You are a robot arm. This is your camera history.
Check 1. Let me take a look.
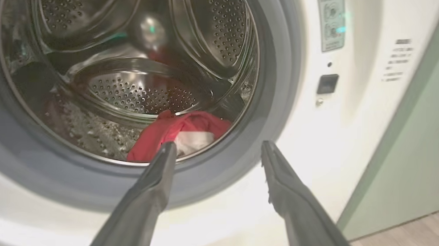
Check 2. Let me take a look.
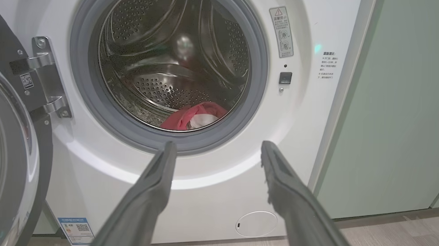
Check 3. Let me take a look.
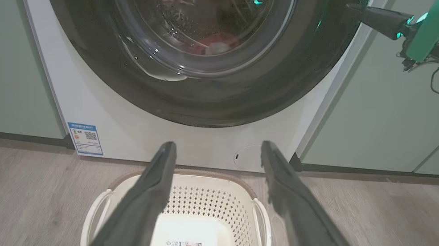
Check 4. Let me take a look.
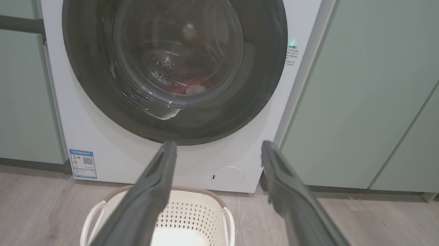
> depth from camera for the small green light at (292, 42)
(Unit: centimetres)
About 52.4cm from the camera.
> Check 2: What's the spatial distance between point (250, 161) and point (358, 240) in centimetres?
It's about 47.6cm.
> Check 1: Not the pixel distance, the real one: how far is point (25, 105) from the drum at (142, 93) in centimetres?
Straight line: 30.2cm.
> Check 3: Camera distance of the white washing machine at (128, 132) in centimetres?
56.9cm.
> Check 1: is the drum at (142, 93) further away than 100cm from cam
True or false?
False.
